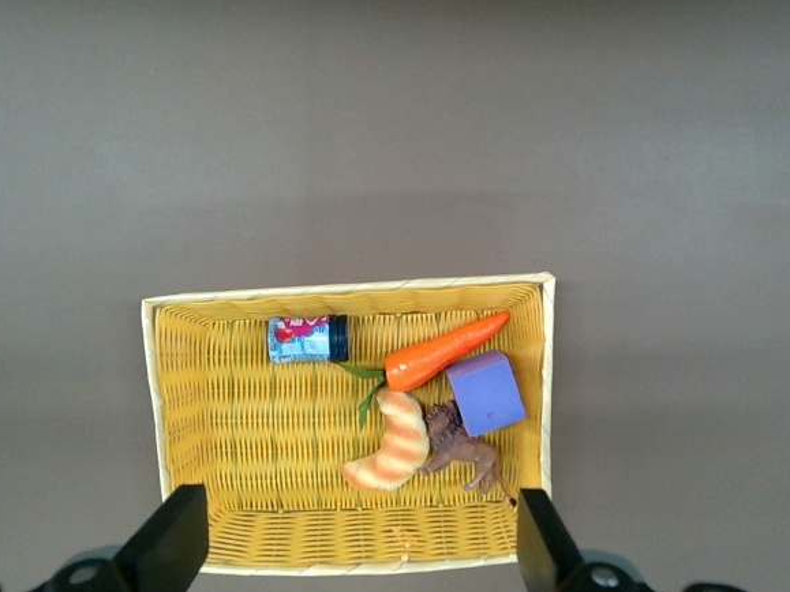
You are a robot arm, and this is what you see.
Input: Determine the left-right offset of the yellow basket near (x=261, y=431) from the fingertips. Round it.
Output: 14 centimeters to the left
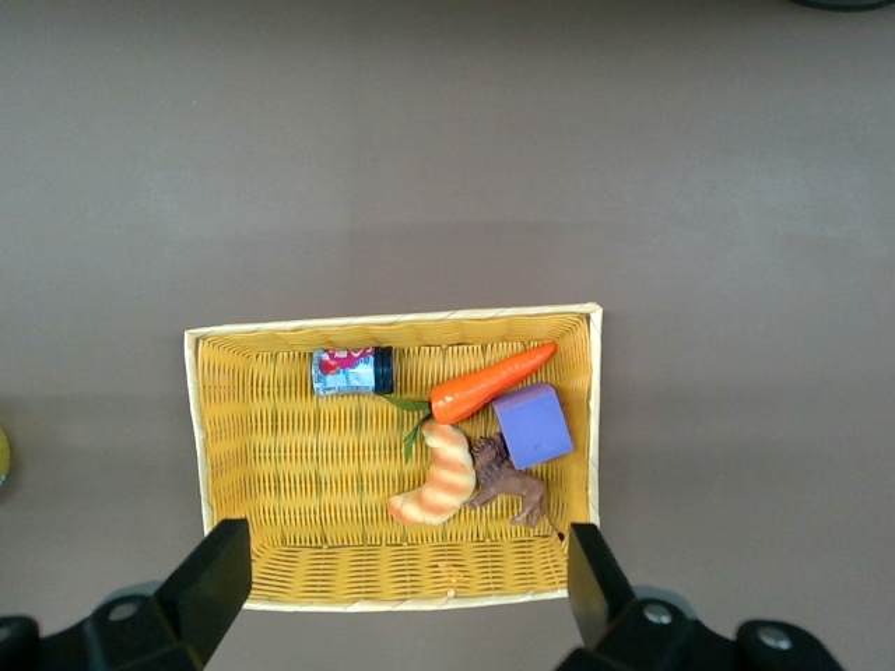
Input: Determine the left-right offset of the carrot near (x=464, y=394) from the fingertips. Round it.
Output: 3 centimeters to the right
